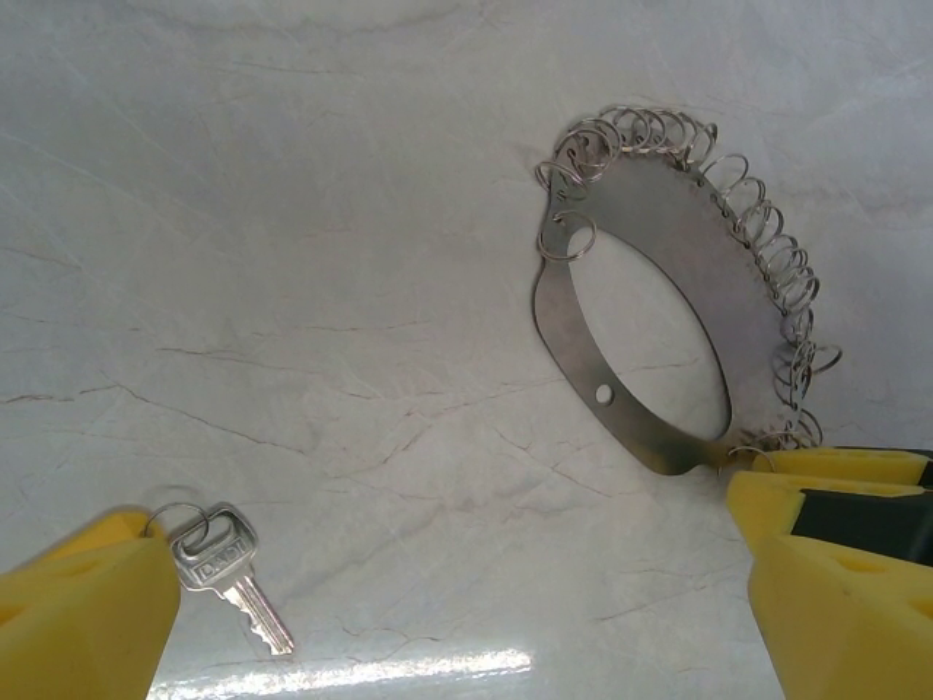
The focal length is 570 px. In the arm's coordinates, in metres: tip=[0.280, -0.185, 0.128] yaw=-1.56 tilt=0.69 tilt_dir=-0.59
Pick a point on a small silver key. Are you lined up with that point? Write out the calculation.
Small silver key: pixel (222, 556)
Going straight down, the gripper lands at: (324, 486)
Error right in the picture ~ -0.031 m
Error up in the picture ~ -0.020 m
Picture right, in the arm's axes = (cos(yaw), sin(yaw)) = (cos(-1.56), sin(-1.56)) = (0.011, -1.000)
Picture up, in the arm's axes = (-sin(yaw), cos(yaw)) = (1.000, 0.011)
Move = error right * picture right + error up * picture up = -0.031 * (0.011, -1.000) + (-0.020) * (1.000, 0.011) = (-0.020, 0.031) m
Goal = tip + move = (0.280, -0.185) + (-0.020, 0.031) = (0.260, -0.154) m
Length of the move = sqrt((-0.020)**2 + 0.031**2) = 0.037 m
Lined up (within 0.02 m)? 0.037 >= 0.02, so no
